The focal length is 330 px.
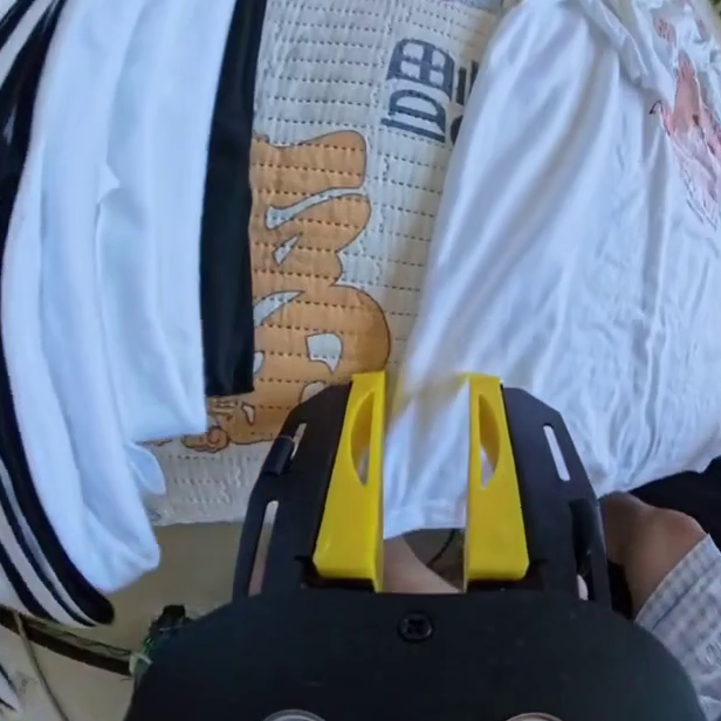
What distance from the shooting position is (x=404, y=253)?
163mm

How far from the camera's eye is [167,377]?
0.097 m

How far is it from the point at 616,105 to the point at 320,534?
332 millimetres

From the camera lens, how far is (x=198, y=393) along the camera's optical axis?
10.6 centimetres

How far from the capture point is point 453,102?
0.147 metres

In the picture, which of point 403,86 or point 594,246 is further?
point 594,246

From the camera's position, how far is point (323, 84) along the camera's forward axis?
0.138m

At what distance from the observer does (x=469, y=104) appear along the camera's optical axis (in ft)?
0.469

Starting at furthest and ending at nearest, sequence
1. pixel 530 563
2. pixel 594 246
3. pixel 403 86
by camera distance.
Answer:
1. pixel 594 246
2. pixel 403 86
3. pixel 530 563

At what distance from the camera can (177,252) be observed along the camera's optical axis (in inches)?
3.85

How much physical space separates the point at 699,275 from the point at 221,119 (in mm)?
418

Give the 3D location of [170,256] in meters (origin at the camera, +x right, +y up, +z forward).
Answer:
(-0.062, 0.033, 0.096)

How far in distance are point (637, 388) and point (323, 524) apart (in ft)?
0.953

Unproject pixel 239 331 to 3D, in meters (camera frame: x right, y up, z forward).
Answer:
(-0.056, 0.013, 0.148)

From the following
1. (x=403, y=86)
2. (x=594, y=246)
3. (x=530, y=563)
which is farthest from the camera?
(x=594, y=246)

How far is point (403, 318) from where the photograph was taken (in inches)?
6.69

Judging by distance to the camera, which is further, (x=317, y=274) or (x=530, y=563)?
(x=317, y=274)

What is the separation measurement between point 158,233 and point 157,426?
6.1 centimetres

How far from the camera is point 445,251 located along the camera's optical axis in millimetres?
158

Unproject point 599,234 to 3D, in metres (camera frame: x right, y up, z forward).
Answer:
(0.164, 0.092, 0.181)

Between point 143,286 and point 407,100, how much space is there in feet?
0.509

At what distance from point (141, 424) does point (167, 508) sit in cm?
10.1

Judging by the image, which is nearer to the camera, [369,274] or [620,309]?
[369,274]
